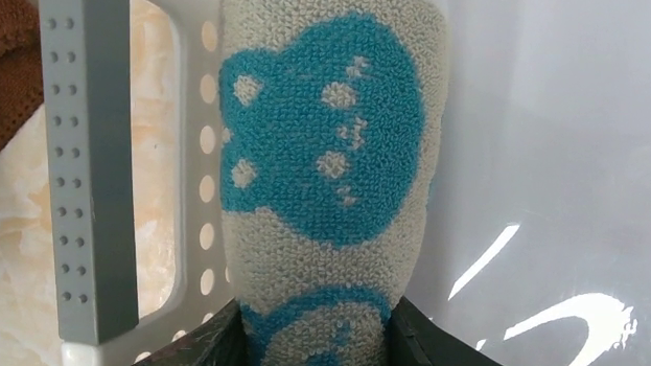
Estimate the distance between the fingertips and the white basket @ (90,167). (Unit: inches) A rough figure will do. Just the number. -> 3
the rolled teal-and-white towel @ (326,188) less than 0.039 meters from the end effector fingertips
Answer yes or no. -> No
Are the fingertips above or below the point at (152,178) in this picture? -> Below
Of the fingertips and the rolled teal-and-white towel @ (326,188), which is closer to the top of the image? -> The rolled teal-and-white towel @ (326,188)
